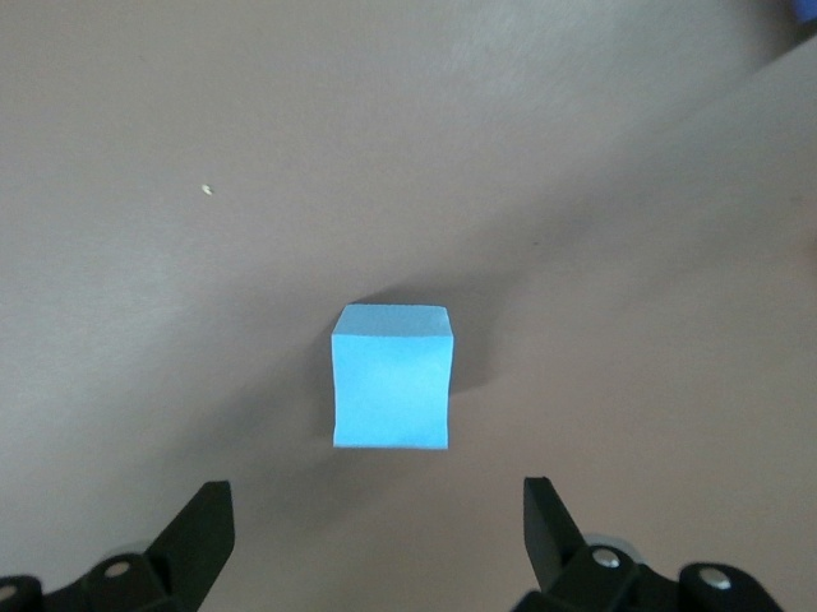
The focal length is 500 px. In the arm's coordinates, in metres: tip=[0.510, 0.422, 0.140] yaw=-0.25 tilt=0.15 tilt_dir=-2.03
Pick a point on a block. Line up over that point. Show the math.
Block: at (392, 378)
Going straight down, the gripper lands at: (389, 411)
Gap right in the picture ≈ 0.001 m
Gap up in the picture ≈ 0.015 m
Picture right, in the arm's axes = (cos(yaw), sin(yaw)) = (cos(-0.25), sin(-0.25)) = (0.969, -0.247)
Picture up, in the arm's axes = (-sin(yaw), cos(yaw)) = (0.247, 0.969)
Move = gap right · picture right + gap up · picture up = 0.001 · (0.969, -0.247) + 0.015 · (0.247, 0.969) = (0.005, 0.014) m
Goal = tip + move = (0.510, 0.422) + (0.005, 0.014) = (0.515, 0.436) m
Distance to move = √(0.005² + 0.014²) = 0.015 m
Lined up to begin with (within 0.02 m)? 0.015 < 0.02, so yes
